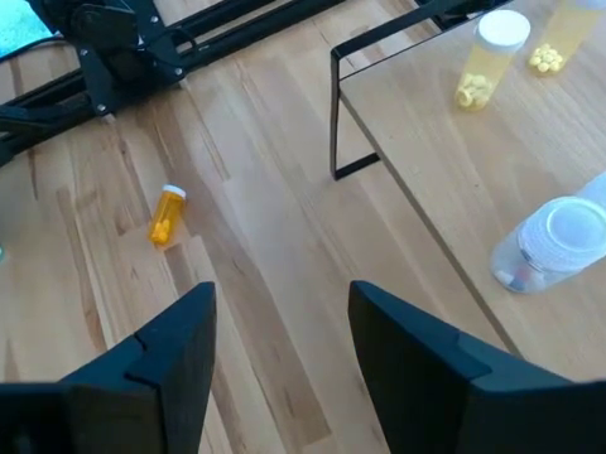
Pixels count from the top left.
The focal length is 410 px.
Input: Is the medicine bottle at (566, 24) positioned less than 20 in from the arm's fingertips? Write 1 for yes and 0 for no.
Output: 1
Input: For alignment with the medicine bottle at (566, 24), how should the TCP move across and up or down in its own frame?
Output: right 7.2 in, up 3.4 in
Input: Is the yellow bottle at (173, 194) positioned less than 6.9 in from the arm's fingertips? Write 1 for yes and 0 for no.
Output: 0
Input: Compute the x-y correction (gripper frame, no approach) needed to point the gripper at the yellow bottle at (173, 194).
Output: left 3.7 in, down 2.7 in
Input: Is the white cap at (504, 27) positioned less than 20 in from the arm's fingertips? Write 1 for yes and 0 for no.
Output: 1
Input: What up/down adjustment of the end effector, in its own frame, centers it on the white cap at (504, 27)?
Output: up 3.2 in
